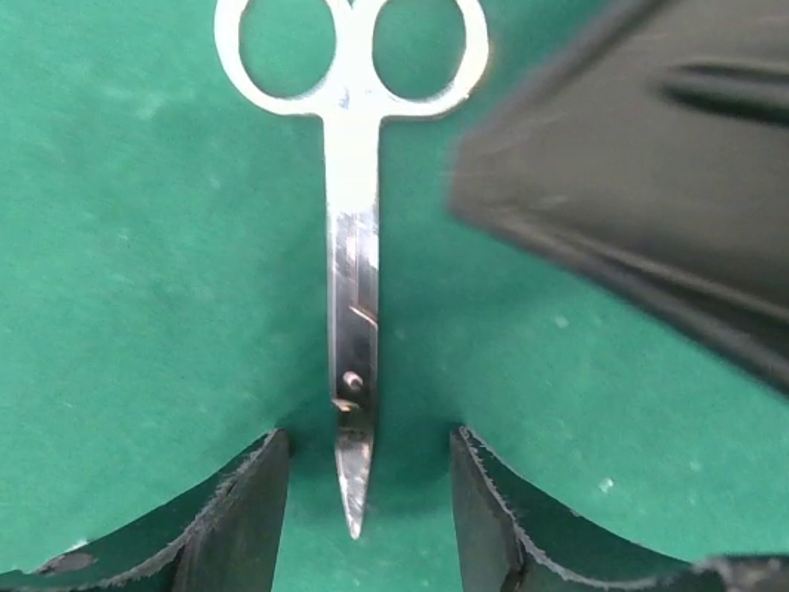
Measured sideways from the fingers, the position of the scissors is 0.002 m to the left.
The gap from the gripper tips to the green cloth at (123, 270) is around 0.071 m.
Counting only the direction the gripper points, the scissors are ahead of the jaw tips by 0.037 m.
